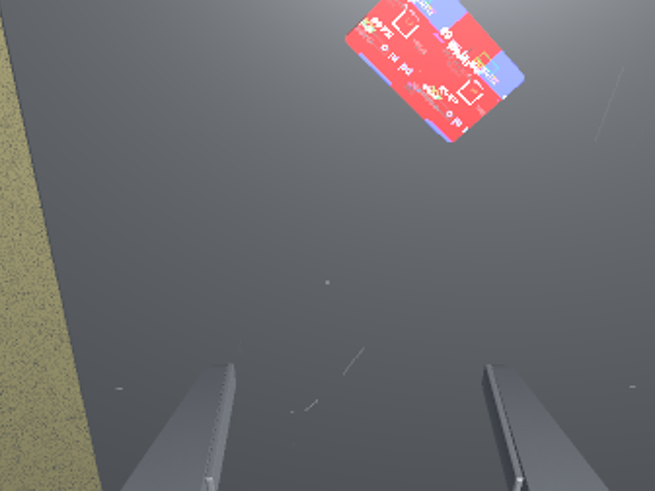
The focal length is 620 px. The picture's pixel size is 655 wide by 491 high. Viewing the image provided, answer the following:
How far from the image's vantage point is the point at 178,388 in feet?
1.45

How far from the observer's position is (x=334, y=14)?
303 millimetres

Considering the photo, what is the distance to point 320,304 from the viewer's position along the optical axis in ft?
1.33

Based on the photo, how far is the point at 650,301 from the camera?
16.31 inches

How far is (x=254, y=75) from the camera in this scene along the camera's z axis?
319 mm

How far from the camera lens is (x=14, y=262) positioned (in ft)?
4.56

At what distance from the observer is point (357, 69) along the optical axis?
0.32 metres

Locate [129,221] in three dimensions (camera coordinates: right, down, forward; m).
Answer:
(-0.117, -0.015, 0.365)

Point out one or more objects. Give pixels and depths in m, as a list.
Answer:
- card [433, 53]: 0.315 m

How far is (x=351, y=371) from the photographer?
43.9 centimetres
